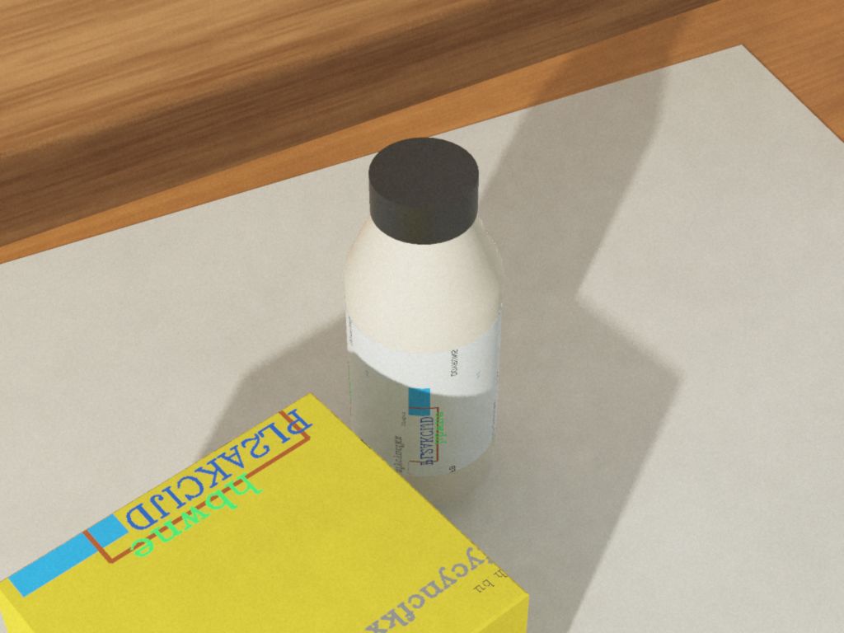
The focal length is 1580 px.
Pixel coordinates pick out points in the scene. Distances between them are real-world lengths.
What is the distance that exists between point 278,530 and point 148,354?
0.159m

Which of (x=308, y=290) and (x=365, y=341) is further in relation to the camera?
(x=308, y=290)

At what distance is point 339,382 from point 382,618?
0.530ft

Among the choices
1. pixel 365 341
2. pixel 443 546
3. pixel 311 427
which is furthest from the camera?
pixel 365 341

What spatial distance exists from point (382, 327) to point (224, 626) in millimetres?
102

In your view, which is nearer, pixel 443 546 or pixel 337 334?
pixel 443 546

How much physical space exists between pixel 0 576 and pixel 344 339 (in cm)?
14.1

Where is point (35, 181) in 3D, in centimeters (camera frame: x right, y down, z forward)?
(-22.7, -7.9, 92.7)

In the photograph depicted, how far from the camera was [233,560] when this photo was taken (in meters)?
0.392

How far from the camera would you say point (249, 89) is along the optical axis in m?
0.963

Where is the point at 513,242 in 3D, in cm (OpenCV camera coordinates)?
(3.3, -2.7, 58.1)

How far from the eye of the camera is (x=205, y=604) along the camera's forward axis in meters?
0.383

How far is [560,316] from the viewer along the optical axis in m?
0.554

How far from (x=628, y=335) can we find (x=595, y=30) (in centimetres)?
57.3

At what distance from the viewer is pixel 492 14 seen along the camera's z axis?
3.361 feet

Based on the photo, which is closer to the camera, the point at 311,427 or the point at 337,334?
the point at 311,427

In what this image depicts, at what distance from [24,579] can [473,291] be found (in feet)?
0.467

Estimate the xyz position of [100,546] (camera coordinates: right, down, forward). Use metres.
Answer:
(-0.081, 0.058, 0.395)

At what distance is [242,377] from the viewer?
53.4 centimetres

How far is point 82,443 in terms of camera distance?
1.684ft

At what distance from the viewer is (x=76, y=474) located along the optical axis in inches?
19.86

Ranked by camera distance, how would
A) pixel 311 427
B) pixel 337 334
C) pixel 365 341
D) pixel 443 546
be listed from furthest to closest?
pixel 337 334, pixel 365 341, pixel 311 427, pixel 443 546

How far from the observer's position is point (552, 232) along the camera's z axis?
1.920 ft
